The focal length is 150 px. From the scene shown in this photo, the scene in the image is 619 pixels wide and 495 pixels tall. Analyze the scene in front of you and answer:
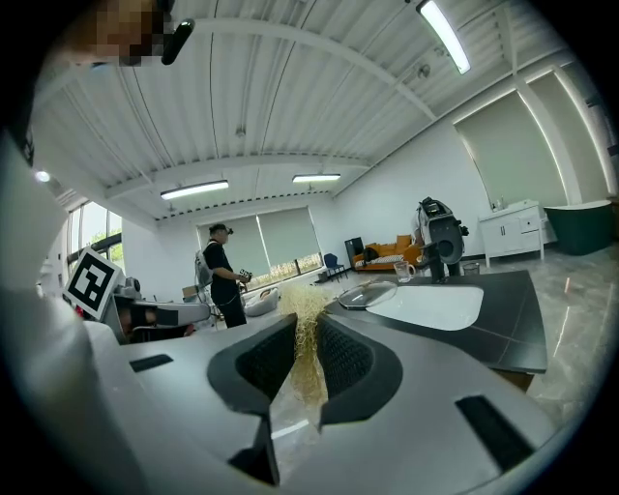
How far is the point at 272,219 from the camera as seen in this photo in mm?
4355

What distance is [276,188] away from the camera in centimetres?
370.3

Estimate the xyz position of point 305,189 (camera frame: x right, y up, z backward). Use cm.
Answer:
(-12.2, 171.4, -439.1)

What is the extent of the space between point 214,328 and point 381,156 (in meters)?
5.523

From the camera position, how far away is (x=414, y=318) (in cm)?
38.7

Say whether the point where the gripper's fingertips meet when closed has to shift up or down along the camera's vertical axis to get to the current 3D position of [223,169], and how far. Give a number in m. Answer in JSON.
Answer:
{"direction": "up", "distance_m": 1.280}

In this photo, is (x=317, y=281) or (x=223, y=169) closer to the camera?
(x=223, y=169)

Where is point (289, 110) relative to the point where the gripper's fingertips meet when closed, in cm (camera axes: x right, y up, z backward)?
(-25.1, 184.2, -142.7)

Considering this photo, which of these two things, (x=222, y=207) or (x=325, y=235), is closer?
(x=222, y=207)

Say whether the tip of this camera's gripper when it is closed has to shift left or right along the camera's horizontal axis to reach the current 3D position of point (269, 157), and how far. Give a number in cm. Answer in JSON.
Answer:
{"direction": "left", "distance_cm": 69.5}

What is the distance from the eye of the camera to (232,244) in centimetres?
386.3

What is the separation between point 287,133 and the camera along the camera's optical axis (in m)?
1.974

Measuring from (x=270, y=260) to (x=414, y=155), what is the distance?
4511mm

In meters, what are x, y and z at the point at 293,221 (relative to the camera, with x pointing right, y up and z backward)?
(-0.494, 0.736, -4.600)

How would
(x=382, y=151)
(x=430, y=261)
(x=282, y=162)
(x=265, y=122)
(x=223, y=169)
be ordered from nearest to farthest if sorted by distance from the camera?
(x=430, y=261)
(x=265, y=122)
(x=223, y=169)
(x=282, y=162)
(x=382, y=151)

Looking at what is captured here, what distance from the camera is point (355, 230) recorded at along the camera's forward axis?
4.604m

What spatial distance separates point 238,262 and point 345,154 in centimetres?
390.5

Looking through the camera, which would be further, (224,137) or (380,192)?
(380,192)

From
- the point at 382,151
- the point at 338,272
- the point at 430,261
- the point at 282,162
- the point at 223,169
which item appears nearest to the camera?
the point at 430,261

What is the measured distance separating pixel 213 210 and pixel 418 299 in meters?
4.503

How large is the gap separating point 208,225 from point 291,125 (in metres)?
3.364

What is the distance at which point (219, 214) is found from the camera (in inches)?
143.25

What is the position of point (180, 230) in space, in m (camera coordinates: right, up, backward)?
(-3.442, 0.385, -3.165)

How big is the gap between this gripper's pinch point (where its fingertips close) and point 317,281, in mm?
4476

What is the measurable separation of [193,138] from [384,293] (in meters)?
2.644

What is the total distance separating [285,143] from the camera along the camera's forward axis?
218.4 cm

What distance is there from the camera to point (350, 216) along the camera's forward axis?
464.9cm
